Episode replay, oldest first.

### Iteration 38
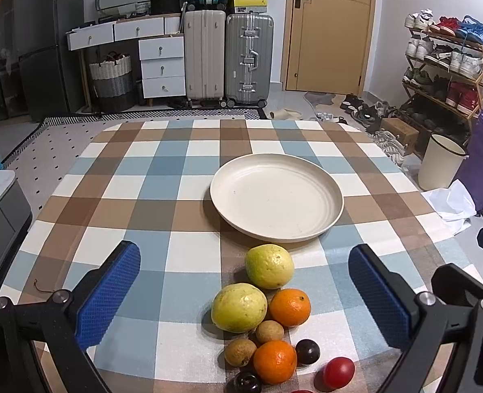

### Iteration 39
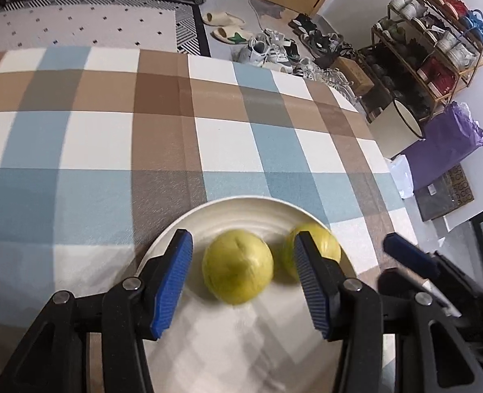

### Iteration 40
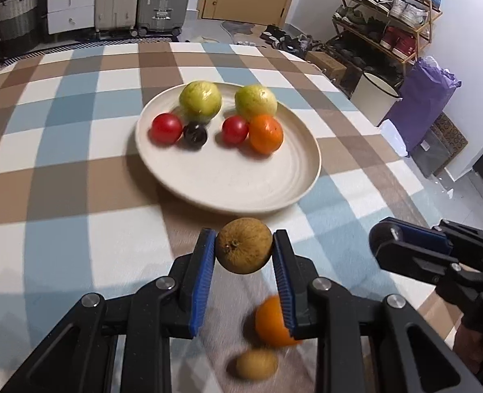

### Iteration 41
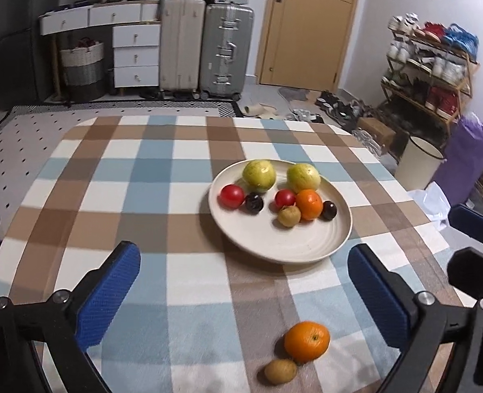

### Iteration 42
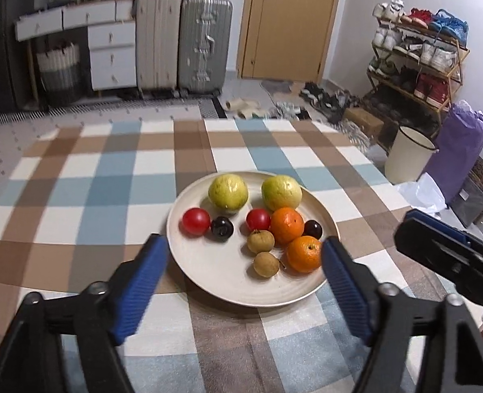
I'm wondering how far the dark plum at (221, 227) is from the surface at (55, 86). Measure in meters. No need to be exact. ~2.1 m
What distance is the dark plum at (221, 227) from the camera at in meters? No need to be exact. ~0.3 m
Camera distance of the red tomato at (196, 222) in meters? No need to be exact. ~0.3 m
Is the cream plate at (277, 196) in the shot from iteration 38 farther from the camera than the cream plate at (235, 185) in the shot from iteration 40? Yes
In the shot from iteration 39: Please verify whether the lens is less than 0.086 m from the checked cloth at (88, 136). No
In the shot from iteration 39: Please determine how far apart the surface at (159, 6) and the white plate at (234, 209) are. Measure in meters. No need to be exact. ~1.7 m
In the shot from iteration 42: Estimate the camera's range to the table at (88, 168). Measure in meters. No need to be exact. ~0.4 m
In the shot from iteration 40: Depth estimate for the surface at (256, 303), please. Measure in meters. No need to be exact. ~0.2 m
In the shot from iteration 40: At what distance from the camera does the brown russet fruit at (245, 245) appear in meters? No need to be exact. ~0.1 m
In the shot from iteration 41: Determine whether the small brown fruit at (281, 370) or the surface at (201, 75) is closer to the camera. The small brown fruit at (281, 370)
